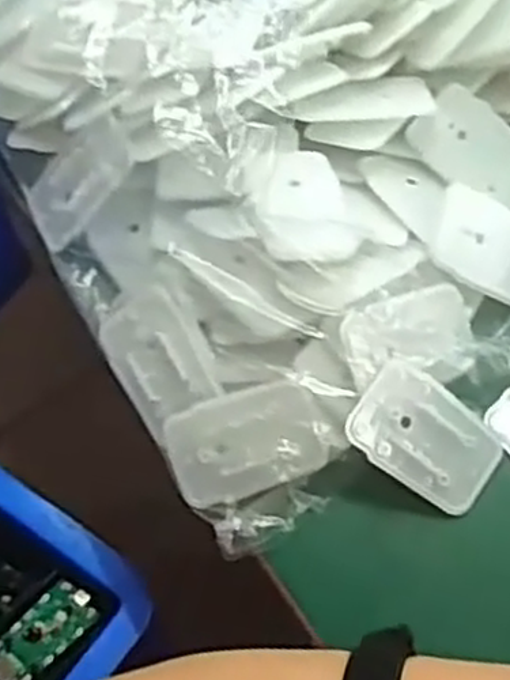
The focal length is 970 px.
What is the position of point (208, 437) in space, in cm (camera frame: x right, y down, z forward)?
(-2.0, 4.3, 43.0)

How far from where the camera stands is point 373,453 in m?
0.42

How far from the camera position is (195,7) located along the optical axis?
471 mm

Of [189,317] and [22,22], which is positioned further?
[22,22]

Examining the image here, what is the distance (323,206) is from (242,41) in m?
0.09

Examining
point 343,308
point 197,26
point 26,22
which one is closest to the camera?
point 343,308

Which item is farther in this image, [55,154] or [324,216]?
[55,154]

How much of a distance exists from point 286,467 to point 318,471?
1.5 centimetres

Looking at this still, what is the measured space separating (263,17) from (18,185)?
0.506 feet

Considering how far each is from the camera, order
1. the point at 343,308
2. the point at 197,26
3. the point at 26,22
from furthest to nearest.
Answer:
the point at 26,22 → the point at 197,26 → the point at 343,308

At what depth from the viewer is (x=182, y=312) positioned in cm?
45.4

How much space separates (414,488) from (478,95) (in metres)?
0.21

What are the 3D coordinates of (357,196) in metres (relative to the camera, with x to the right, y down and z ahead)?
(0.049, -0.067, 0.458)

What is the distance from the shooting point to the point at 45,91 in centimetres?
50.0

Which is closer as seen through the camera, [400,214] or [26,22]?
[400,214]

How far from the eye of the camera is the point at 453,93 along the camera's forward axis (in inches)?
19.07

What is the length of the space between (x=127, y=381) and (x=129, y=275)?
57 mm

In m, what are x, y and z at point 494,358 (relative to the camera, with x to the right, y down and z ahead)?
(0.110, 0.008, 0.435)

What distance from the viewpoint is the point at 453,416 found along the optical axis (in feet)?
1.39

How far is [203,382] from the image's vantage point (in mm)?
437

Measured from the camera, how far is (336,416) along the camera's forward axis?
1.374 feet

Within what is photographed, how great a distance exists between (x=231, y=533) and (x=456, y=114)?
23.2 centimetres

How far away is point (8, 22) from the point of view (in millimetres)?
525
